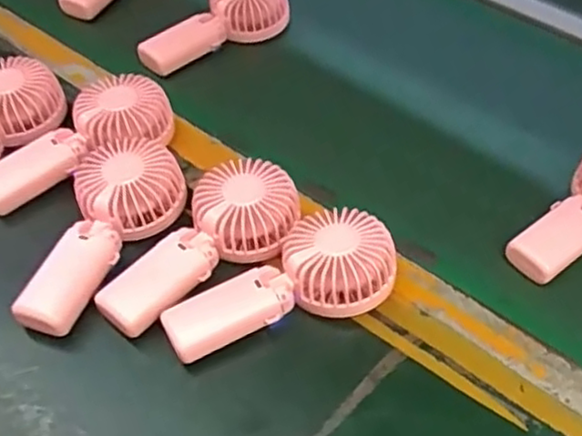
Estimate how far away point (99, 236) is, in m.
0.525
